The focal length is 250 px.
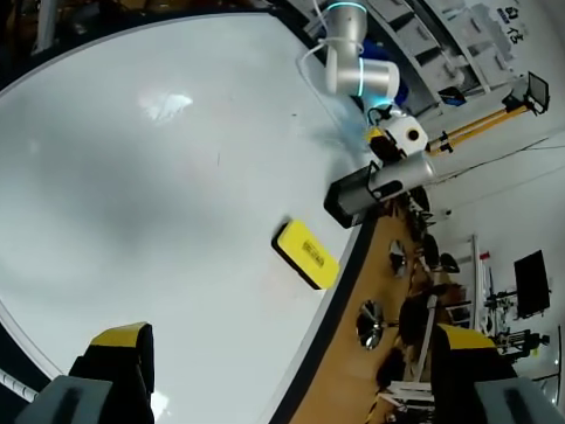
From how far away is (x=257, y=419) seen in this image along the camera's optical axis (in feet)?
0.763

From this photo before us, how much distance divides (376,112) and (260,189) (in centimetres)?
33.5

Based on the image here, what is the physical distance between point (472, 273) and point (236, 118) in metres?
2.310

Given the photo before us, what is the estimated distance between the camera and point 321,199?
1.440 feet

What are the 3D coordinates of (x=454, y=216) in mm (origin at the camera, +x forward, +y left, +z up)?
(2480, -2089, -35)

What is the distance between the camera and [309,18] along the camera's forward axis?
1521mm

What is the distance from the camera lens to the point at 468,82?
1291 mm

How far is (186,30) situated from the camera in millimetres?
365

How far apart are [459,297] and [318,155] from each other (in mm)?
3518

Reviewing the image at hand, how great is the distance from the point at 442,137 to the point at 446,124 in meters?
0.281

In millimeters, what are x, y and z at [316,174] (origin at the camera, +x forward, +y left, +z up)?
(452, -63, 70)

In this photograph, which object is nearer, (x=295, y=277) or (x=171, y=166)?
(x=171, y=166)

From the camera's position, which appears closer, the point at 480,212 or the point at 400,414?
the point at 400,414

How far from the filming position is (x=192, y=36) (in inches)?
14.55

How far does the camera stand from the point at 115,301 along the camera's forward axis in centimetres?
19.6

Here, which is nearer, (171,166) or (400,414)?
(171,166)

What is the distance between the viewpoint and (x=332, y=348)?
1.326 metres

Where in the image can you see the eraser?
(309, 252)
